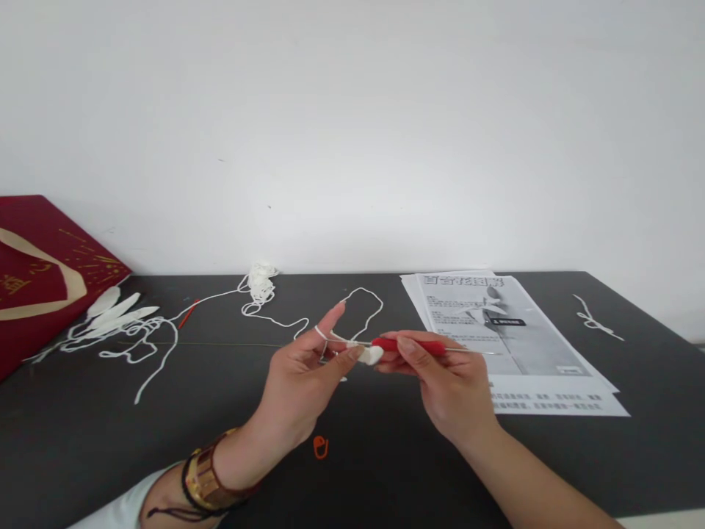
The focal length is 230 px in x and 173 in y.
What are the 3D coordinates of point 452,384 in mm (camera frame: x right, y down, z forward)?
(78, 123, 173)

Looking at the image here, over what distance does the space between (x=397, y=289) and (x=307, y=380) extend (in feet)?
0.975

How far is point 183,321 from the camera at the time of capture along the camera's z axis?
0.378 meters

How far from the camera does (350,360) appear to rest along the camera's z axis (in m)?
0.210

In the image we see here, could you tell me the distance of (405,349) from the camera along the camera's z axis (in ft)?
0.656

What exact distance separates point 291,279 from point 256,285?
6.9 centimetres

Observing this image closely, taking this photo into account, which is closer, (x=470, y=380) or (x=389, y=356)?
(x=470, y=380)

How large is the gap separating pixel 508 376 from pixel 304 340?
300 millimetres

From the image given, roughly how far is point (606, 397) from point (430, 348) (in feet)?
1.008

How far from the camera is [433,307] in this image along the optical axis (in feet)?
1.328

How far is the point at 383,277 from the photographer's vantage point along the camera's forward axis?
0.471m

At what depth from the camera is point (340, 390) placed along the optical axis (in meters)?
0.338

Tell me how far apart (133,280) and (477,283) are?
69.0cm

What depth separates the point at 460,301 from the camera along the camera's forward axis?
0.419 m

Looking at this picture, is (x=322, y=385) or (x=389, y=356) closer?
(x=322, y=385)

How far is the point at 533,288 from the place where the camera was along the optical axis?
1.510ft

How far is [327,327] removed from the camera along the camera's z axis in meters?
0.220

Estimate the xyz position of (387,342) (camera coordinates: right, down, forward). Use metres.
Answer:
(0.034, 0.097, 0.213)

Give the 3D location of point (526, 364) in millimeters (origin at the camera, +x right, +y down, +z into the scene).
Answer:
(254, 193, 323)

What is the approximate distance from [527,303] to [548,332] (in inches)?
2.88
